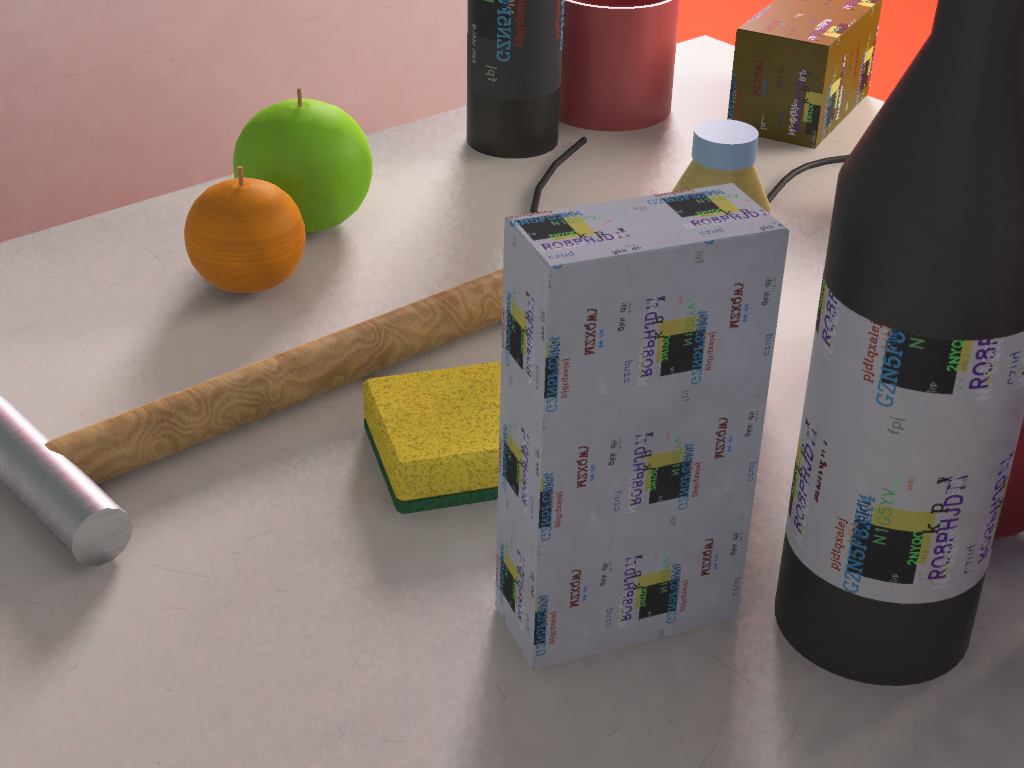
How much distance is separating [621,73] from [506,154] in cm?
9.6

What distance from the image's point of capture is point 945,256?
484 mm

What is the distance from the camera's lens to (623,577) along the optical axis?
0.572 m

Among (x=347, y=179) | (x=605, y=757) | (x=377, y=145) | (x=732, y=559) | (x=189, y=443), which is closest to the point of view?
(x=605, y=757)

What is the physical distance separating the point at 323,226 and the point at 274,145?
55 mm

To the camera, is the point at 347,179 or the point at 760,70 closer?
the point at 347,179

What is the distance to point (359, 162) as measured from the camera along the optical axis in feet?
2.814

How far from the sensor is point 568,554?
21.88 inches

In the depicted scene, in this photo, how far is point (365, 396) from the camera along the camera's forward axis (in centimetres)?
70.0

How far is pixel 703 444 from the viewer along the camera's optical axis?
21.76 inches

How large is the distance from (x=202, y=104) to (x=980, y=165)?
0.799 m

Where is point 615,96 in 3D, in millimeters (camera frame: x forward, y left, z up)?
(1011, -68, 189)

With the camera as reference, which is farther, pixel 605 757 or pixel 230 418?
pixel 230 418

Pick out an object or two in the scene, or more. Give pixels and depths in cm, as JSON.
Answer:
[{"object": "mug", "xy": [617, 63], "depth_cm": 99.9}]

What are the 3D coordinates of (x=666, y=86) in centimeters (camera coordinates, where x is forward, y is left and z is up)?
(103.0, -10.3, 19.9)

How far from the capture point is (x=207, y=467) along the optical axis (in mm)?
687

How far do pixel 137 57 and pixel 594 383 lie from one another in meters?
0.703

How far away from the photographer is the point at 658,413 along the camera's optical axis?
537 mm
